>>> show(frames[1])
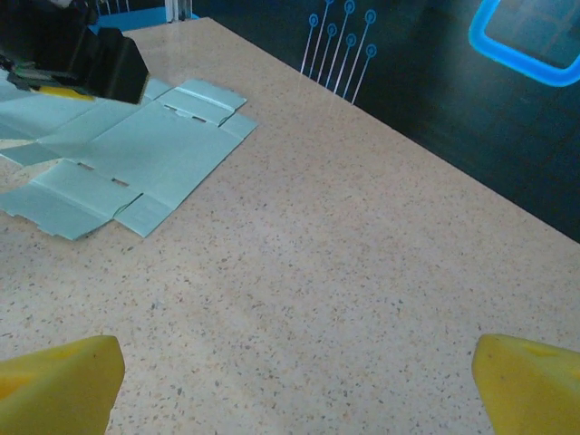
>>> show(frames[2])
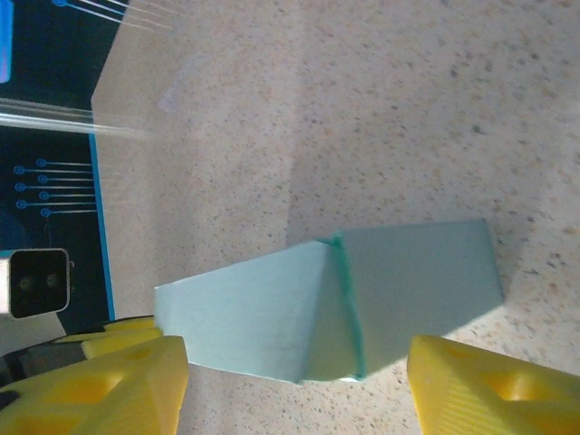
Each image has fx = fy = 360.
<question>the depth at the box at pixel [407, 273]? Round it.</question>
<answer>12 centimeters.</answer>
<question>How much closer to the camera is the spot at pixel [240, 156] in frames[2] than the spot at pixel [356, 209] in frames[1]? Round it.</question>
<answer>9 centimeters.</answer>
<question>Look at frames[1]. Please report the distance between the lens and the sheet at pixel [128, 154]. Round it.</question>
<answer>40 centimeters.</answer>
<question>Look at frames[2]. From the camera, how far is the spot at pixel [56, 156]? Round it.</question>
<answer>78 centimeters.</answer>
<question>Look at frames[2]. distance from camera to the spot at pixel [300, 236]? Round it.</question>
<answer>26 centimeters.</answer>
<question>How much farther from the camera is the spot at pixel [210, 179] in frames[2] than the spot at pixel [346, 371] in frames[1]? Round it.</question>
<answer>8 centimeters.</answer>
